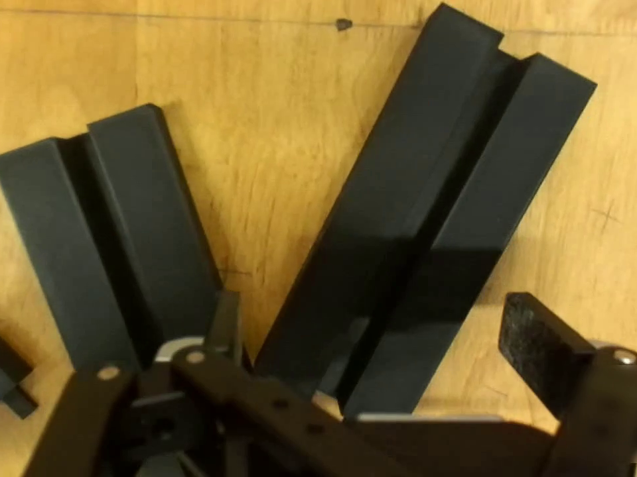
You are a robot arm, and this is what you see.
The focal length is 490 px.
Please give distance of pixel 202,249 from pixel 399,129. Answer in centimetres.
8.4 centimetres.

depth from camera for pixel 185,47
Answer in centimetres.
18.1 centimetres.

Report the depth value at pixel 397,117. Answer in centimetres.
17.7 centimetres.

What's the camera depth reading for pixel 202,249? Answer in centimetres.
17.9 centimetres.

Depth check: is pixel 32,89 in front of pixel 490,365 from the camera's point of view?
Yes.

